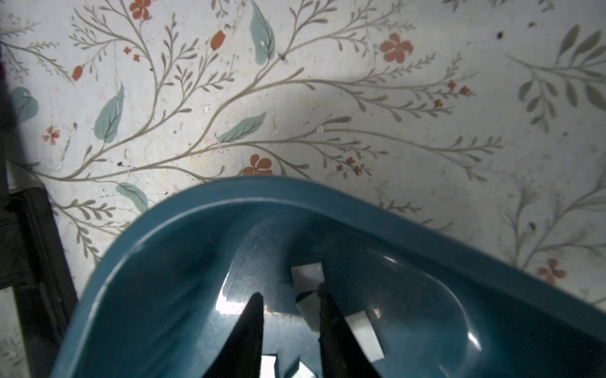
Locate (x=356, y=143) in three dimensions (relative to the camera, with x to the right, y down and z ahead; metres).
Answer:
(0.033, -0.019, 0.110)

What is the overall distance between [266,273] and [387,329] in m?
0.069

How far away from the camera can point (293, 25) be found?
0.361ft

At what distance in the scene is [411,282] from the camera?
10.8cm

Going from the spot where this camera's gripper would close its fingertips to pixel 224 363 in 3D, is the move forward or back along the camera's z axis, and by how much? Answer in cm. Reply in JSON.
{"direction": "back", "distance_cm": 3.5}

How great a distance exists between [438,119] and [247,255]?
0.117 m

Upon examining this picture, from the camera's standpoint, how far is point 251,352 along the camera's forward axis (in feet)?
0.224

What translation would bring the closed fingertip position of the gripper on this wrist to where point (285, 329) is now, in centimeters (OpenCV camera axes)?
(-0.2, 2.4, 2.2)

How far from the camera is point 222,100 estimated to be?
0.115m

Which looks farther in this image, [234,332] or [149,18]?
[149,18]

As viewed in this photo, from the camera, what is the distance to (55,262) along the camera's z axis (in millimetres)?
125

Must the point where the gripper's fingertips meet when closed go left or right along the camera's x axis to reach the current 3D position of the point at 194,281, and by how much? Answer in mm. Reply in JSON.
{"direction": "left", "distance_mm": 45}

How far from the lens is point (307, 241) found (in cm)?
11.1

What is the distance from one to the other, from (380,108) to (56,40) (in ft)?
0.613

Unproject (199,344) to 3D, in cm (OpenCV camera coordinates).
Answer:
(-5.2, 8.5, 11.9)

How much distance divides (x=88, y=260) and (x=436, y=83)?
0.213m

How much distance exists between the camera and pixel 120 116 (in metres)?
0.121

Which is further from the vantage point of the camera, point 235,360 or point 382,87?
point 382,87

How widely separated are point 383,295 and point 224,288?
0.278 feet

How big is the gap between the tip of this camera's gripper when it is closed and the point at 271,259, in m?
0.025

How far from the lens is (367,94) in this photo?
0.355ft

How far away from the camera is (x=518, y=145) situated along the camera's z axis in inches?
4.04

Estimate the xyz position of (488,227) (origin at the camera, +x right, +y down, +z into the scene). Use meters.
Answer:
(0.098, 0.020, 0.105)

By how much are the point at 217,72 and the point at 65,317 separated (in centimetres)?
15.9
